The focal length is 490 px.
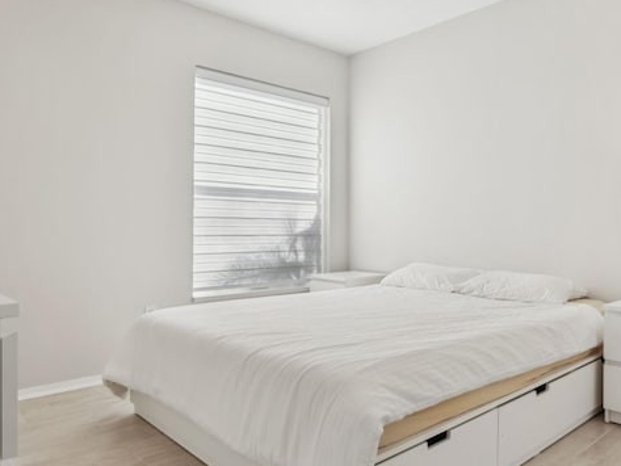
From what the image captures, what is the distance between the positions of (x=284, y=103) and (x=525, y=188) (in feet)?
7.29

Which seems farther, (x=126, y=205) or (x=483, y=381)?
(x=126, y=205)

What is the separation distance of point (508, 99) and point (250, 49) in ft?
7.01

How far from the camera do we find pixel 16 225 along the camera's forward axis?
3.12 metres

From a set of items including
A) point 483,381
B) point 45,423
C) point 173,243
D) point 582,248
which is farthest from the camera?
point 173,243

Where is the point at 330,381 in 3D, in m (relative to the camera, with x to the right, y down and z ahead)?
(0.07, 0.49, 1.62)

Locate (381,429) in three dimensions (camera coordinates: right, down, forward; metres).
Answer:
(0.21, 0.59, 1.46)

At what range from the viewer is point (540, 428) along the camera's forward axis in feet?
7.27

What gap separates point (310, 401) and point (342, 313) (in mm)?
1109

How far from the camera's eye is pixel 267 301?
3.06 metres

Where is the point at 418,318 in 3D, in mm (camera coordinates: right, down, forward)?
(562, 444, 2534)

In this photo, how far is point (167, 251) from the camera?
148 inches

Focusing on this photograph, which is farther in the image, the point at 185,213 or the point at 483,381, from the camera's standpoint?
the point at 185,213

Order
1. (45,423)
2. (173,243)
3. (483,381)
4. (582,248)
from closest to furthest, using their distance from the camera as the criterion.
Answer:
1. (483,381)
2. (45,423)
3. (582,248)
4. (173,243)

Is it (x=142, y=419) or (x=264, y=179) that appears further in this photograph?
(x=264, y=179)

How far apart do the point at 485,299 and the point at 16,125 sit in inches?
122

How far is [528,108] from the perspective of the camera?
3493mm

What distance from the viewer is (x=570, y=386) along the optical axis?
2.44m

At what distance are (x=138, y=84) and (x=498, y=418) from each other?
124 inches

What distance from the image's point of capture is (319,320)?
8.16 feet

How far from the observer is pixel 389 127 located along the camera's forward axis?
14.8 feet

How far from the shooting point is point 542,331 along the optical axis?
2.31 meters

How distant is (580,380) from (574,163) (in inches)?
58.4
